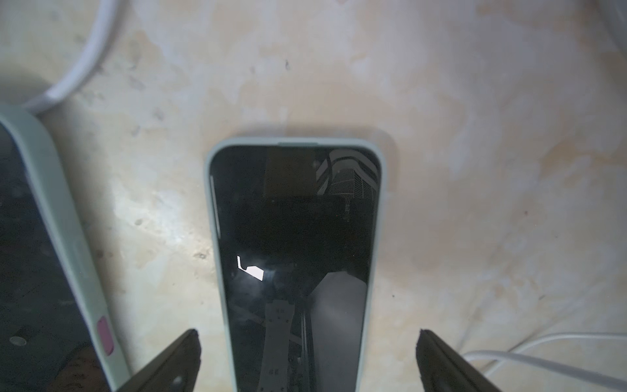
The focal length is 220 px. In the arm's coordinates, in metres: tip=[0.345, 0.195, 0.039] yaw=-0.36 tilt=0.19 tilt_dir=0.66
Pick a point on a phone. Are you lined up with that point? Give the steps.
Phone: at (295, 238)
Going straight down, the gripper lands at: (307, 296)
Error right in the image ≈ -0.006 m
Error up in the image ≈ 0.032 m
Image right, in the arm's axes = (cos(yaw), sin(yaw)) = (cos(-0.36), sin(-0.36)) = (0.936, -0.352)
Image up, in the arm's axes = (-sin(yaw), cos(yaw)) = (0.352, 0.936)
Move = error right * image right + error up * image up = -0.006 * (0.936, -0.352) + 0.032 * (0.352, 0.936) = (0.006, 0.032) m
Target = tip + move = (0.345, 0.195) + (0.006, 0.032) = (0.351, 0.227) m
Length of the move = sqrt(0.006^2 + 0.032^2) = 0.033 m
Lined up (within 0.02 m)? 0.033 >= 0.02, so no
